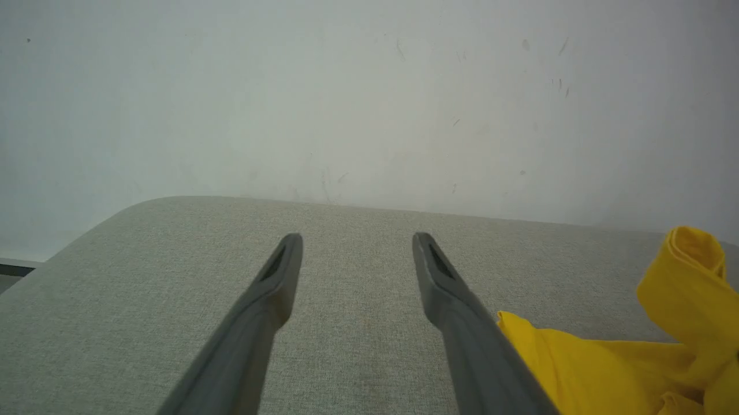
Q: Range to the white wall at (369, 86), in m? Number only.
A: 0.487
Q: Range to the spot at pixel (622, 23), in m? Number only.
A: 0.422
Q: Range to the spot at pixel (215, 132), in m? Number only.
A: 0.539
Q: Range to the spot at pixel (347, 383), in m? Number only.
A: 0.189
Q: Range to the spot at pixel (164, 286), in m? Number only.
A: 0.263
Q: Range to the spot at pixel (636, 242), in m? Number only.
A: 0.377
